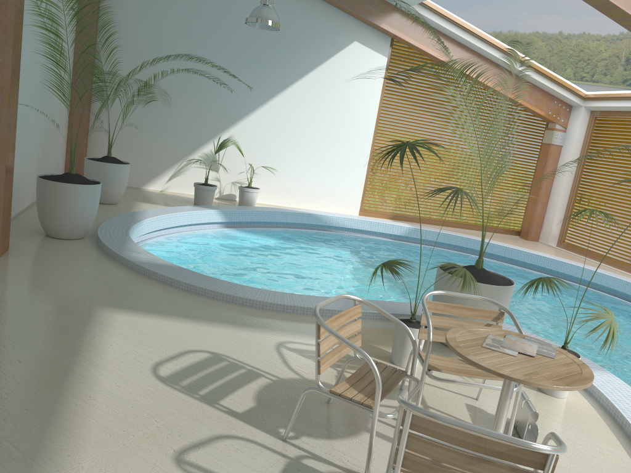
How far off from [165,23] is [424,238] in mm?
6303

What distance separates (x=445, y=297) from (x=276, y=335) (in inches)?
57.1

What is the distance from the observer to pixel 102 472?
2.42 m

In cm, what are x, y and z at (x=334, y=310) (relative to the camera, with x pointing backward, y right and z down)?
(-495, 18, 67)

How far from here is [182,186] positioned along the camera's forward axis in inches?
413

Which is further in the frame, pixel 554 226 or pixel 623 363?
pixel 554 226

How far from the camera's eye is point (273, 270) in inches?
284

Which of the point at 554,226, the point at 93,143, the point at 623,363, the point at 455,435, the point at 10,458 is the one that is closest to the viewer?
the point at 455,435

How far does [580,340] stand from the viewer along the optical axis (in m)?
6.42

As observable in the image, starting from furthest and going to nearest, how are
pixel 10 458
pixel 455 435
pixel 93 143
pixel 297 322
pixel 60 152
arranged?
pixel 93 143 > pixel 60 152 > pixel 297 322 > pixel 10 458 > pixel 455 435

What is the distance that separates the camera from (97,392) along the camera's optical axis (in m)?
3.05

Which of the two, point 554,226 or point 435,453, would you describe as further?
point 554,226

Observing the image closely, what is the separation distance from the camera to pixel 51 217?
19.2ft

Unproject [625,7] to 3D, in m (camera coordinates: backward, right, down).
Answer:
(-6.09, 3.45, -2.55)

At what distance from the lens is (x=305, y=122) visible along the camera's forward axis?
35.5ft

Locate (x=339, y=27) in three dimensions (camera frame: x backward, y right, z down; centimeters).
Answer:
(-1056, 46, -404)

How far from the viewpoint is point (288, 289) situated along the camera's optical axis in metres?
6.46

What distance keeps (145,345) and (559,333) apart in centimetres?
499

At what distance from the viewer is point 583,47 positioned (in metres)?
16.1

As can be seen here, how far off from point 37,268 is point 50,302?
87cm

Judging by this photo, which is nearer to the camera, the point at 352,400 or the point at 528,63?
the point at 352,400

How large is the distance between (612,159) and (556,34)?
681 centimetres

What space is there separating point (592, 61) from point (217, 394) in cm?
1660
